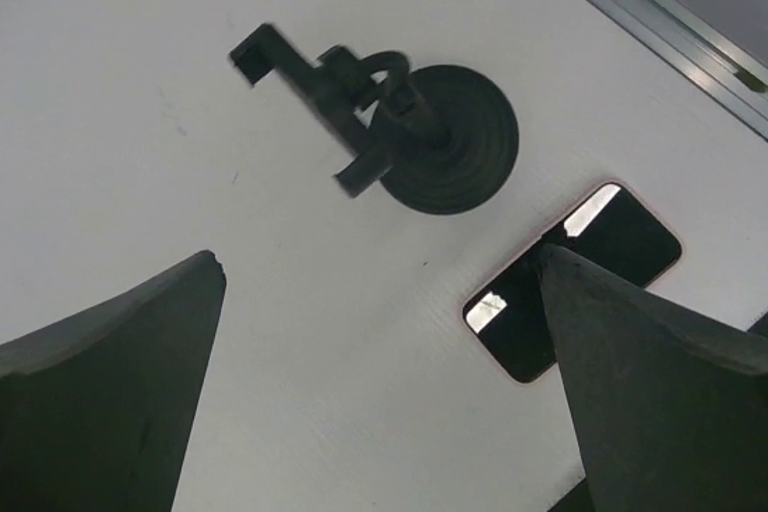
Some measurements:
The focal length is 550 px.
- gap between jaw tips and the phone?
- 267 mm
